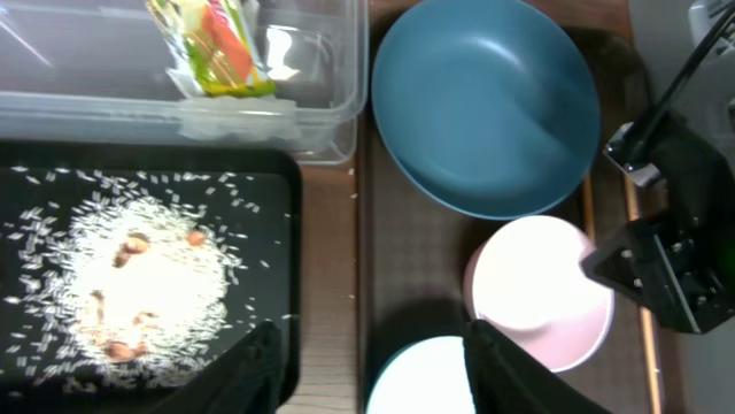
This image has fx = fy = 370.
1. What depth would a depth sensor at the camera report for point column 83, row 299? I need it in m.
Point column 83, row 299 sits about 0.276 m away.
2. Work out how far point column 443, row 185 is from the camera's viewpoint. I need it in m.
Depth: 0.335 m.
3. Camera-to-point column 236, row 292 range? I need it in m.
Looks like 0.295 m.
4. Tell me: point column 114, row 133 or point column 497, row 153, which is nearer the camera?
The nearer one is point column 114, row 133.
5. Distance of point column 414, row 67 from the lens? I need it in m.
Looks like 0.344 m.
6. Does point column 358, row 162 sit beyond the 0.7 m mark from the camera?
no
